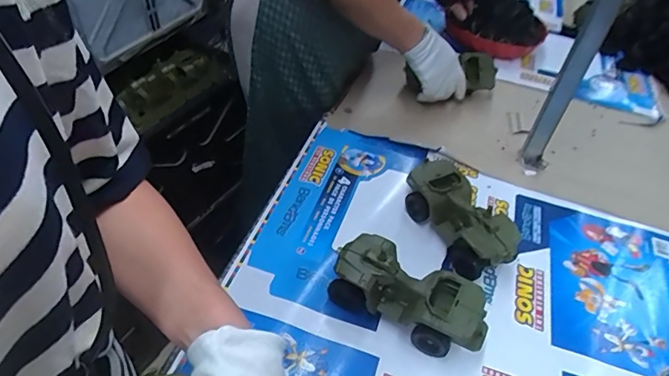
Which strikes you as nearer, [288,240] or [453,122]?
[288,240]

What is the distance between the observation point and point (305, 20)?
2.437 feet

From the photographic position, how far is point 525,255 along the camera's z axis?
2.142 ft

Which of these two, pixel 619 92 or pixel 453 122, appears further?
pixel 619 92

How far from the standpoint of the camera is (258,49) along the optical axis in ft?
2.626

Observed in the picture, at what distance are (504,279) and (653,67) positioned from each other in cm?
76.4

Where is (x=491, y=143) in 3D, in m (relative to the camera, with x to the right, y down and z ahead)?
(0.290, -0.083, 0.844)

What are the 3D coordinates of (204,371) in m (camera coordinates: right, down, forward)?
(-0.084, 0.117, 0.293)

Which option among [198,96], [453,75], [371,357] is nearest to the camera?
[371,357]

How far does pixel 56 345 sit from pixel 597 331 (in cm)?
60.1

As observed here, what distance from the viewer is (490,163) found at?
81.4 centimetres

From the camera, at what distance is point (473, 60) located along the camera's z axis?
89.7 cm

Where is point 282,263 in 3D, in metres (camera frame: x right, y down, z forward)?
(-0.069, 0.101, 0.614)

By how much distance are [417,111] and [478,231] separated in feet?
1.241

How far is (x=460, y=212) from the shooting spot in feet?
2.041

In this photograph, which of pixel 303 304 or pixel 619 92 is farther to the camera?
pixel 619 92

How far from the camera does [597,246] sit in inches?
26.97

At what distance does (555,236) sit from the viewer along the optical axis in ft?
2.267

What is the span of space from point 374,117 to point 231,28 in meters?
0.313

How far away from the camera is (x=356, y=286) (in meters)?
0.526

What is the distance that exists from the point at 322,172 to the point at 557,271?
37.7 centimetres

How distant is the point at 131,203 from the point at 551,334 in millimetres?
516

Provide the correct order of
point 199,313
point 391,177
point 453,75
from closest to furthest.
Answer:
point 199,313 < point 391,177 < point 453,75
